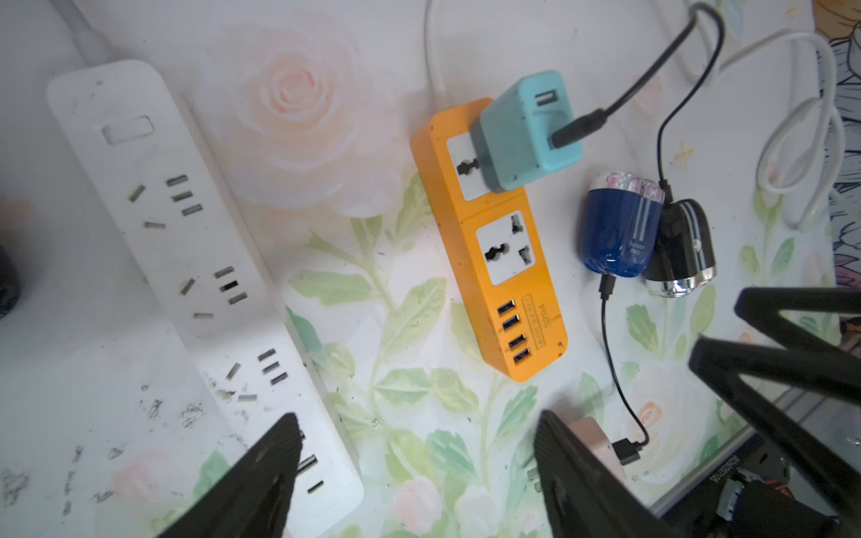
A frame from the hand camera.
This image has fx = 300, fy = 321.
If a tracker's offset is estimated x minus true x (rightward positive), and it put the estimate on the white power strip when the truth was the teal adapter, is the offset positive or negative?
Negative.
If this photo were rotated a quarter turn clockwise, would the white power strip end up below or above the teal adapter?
Above.
